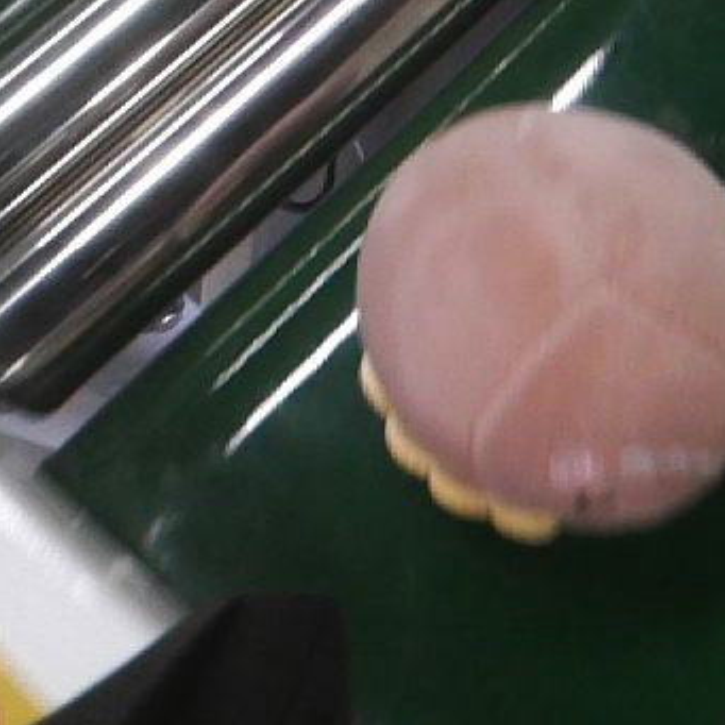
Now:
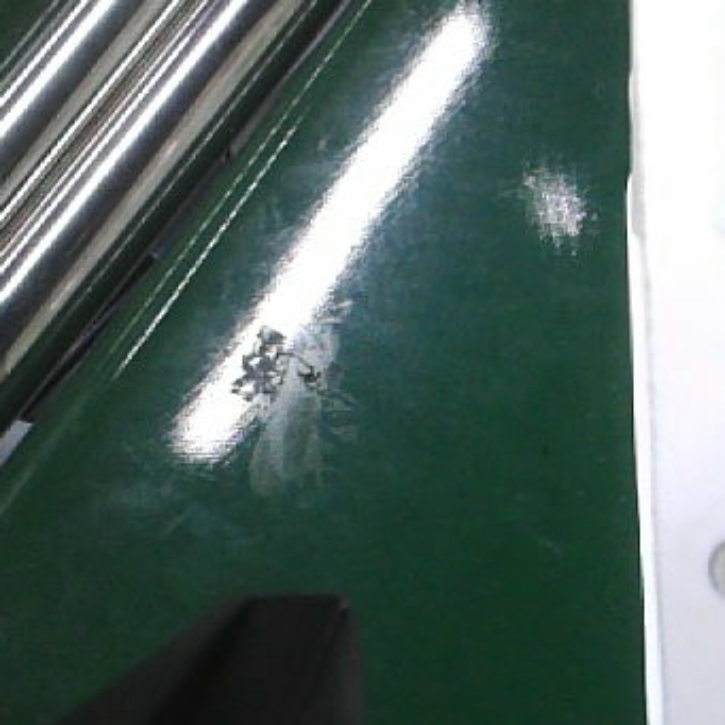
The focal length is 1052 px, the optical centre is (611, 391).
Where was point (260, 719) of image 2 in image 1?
on the gripper
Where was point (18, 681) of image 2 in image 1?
[302, 466]
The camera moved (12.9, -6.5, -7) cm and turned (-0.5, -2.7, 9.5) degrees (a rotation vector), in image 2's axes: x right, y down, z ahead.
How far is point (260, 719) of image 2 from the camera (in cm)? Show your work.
Match in image 1: it moves with the camera, so can't triangulate
Depth by eye: about 9.0 cm
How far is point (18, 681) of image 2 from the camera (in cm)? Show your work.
Match in image 1: (302, 466)
Lens distortion: small
Without the rotation = (302, 466) rotated by (0.5, 2.7, -9.5) degrees = (371, 501)
Parallax in x = 371 - 18 = 353 px
Pixels from centre = 371 - 611 = -240 px
Depth = (focal length * move right - pixels from centre * move ahead) / parallax = (1052 * 12.9 - (-240) * (-7)) / 353 = (13570.8 - 1680) / 353 = 11890.8 / 353 = 33.7 cm
